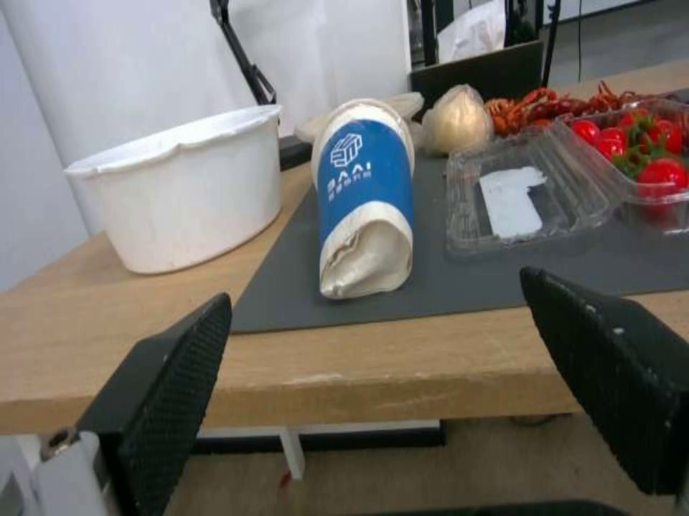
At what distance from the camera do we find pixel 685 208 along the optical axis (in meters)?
0.207

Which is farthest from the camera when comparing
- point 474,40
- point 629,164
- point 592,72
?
point 592,72

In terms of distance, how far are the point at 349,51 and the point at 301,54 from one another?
0.122 meters

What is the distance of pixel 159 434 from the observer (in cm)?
7.5

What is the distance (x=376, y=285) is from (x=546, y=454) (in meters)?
1.018

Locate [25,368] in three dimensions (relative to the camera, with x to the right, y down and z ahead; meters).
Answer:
(-0.254, 0.061, 0.276)

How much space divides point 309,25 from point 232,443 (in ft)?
3.429

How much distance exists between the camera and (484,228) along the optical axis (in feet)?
0.900

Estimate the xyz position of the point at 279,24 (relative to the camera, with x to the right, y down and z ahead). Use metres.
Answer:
(-0.138, -0.392, 0.748)

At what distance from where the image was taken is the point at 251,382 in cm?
20.4

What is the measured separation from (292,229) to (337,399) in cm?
21.3

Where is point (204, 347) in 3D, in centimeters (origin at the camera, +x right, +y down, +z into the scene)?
(-3.9, 1.7, 9.7)

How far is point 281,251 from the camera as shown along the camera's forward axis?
1.119 feet

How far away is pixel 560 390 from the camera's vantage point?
0.539 ft

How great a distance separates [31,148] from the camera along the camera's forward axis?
2.806ft

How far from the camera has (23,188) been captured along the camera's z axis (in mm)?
841

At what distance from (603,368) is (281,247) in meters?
0.295

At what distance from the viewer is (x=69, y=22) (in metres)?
0.818

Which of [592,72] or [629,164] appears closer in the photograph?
[629,164]

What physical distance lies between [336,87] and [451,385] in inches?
25.60

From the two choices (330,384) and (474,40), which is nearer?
(330,384)

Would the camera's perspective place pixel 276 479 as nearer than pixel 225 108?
No

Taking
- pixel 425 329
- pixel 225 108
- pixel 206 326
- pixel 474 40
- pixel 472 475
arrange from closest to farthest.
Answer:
pixel 206 326 → pixel 425 329 → pixel 474 40 → pixel 225 108 → pixel 472 475
